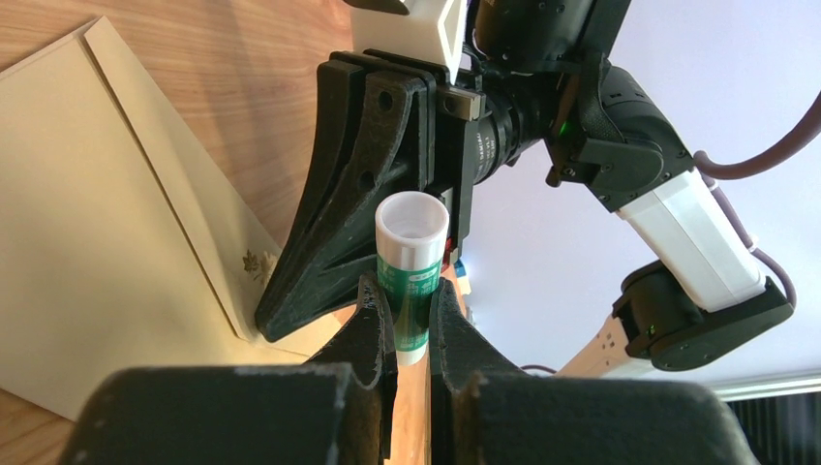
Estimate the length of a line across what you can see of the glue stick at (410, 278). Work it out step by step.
True size ≈ 1.7 cm
Endpoints: (379, 278), (438, 278)
Apparent size = 438 − 379 = 59 px
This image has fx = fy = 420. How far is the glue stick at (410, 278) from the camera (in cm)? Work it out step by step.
Distance from the camera = focal length × true size ÷ apparent size = 420 × 1.7 ÷ 59 = 12.1 cm
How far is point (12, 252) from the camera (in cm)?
10.3
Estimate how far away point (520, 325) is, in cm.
93.3
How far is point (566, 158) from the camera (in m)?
0.242
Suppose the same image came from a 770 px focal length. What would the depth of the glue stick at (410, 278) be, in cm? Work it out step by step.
Distance from the camera = focal length × true size ÷ apparent size = 770 × 1.7 ÷ 59 = 22.2 cm
